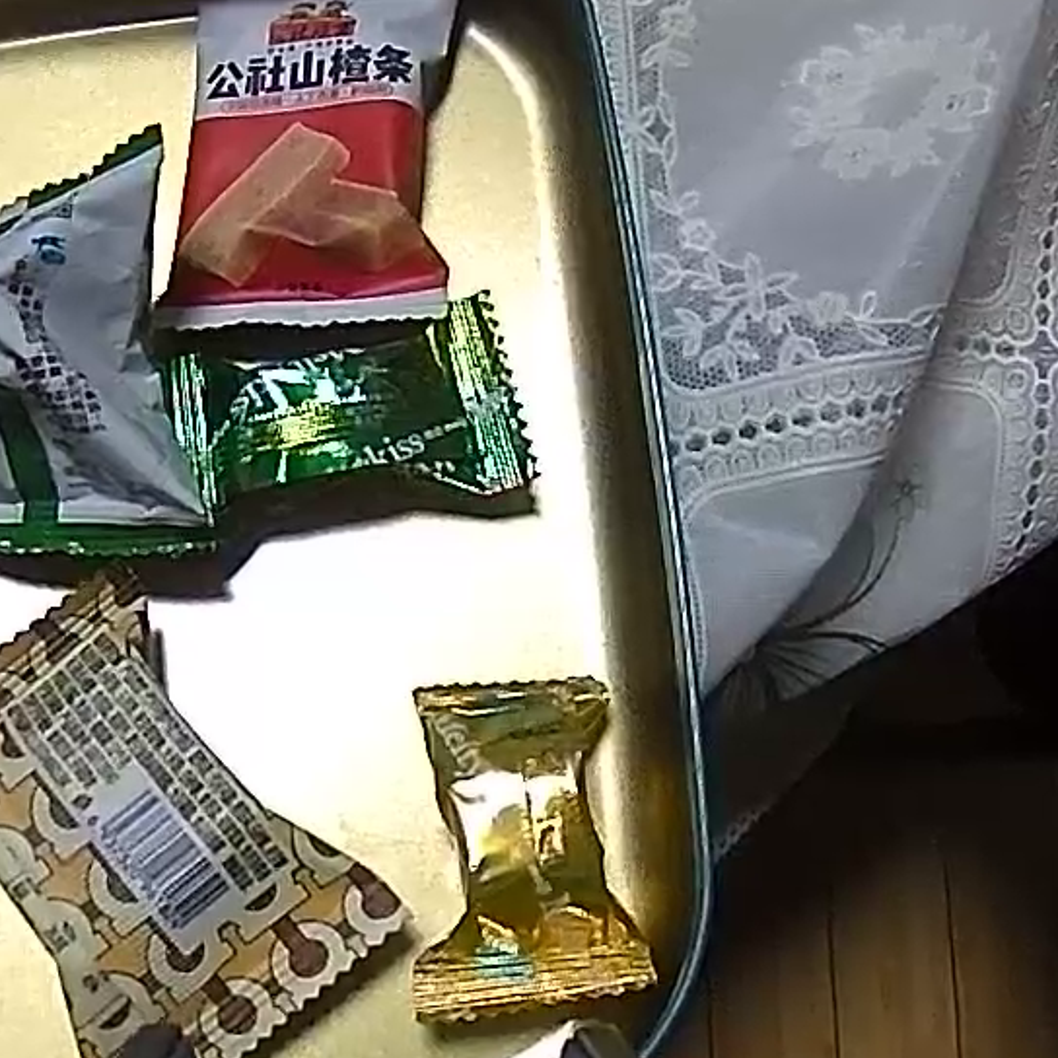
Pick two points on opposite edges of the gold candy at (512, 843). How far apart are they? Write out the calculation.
True size ≈ 5.0 cm
Opposite edges: (490, 685), (536, 1016)
Size in the image = √((536 - 490)² + (1016 - 685)²) = 334 px
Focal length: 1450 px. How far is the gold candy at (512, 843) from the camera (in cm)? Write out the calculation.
Distance = focal length × true size / size in the image = 1450 × 5.0 / 334 = 21.7 cm
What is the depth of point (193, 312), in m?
0.227
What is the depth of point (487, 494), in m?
0.222
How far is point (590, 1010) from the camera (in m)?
0.205
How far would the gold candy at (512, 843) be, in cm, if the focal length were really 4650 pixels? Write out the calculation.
Distance = focal length × true size / size in the image = 4650 × 5.0 / 334 = 69.6 cm
